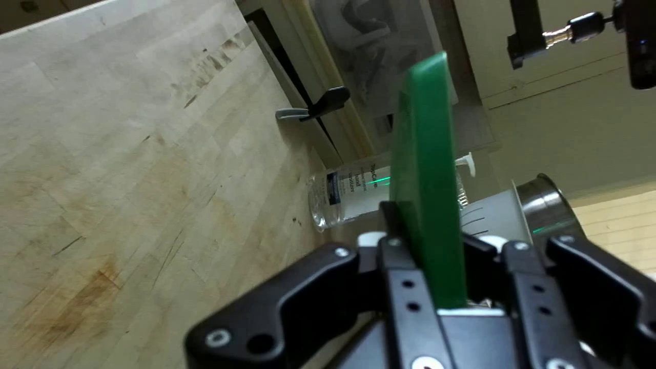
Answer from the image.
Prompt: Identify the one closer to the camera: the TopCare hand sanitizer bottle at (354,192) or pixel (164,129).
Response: pixel (164,129)

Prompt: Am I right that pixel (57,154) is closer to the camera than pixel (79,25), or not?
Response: yep

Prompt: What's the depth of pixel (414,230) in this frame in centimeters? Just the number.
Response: 12.6

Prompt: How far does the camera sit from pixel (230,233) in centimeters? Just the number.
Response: 42.4

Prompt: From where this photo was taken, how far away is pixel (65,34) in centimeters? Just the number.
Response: 29.9

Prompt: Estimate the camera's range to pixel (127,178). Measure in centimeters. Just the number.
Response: 31.9

